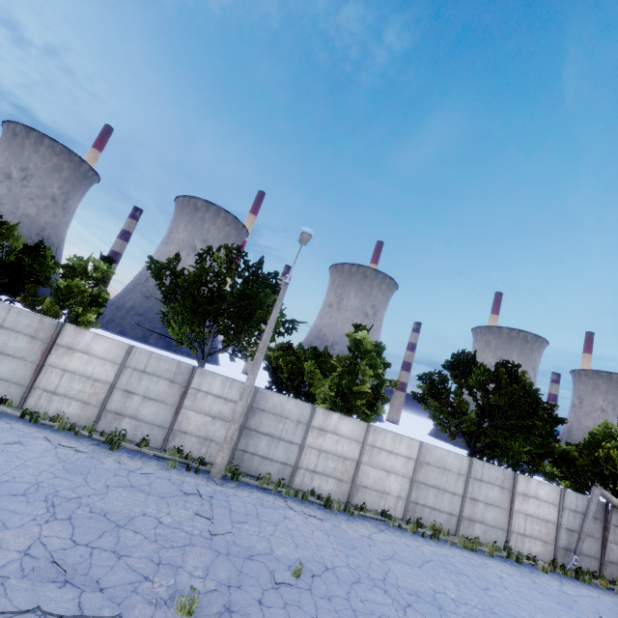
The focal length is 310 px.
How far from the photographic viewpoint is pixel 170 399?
1358cm

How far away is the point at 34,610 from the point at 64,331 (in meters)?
10.9

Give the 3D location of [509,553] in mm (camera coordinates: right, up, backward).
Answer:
(9483, -11586, -14625)

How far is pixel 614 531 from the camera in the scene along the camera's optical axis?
16656 mm

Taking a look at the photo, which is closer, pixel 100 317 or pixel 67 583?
pixel 67 583

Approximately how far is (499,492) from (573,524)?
4.60 metres

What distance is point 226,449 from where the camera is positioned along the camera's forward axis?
12.3 metres

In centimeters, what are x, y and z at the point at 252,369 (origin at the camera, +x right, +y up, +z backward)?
(-239, -255, -1308)

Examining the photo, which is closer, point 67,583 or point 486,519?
point 67,583

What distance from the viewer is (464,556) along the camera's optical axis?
13039 millimetres

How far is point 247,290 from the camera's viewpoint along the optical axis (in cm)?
1705

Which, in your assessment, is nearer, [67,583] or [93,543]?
[67,583]

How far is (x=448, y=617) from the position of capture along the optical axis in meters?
8.46

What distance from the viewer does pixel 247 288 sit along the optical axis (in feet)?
55.2

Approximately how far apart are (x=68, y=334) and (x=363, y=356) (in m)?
14.3

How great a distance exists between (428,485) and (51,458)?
15512mm

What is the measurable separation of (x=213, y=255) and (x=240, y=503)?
39.7ft

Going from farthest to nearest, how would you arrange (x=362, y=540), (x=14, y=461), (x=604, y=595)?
(x=604, y=595), (x=362, y=540), (x=14, y=461)

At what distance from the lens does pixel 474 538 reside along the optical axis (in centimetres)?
1452

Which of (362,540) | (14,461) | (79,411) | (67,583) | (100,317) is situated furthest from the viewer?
(100,317)

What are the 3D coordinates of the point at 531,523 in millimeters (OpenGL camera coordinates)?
(11536, -11136, -16016)

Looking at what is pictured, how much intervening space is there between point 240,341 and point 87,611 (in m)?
12.0

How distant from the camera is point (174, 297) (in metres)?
20.2
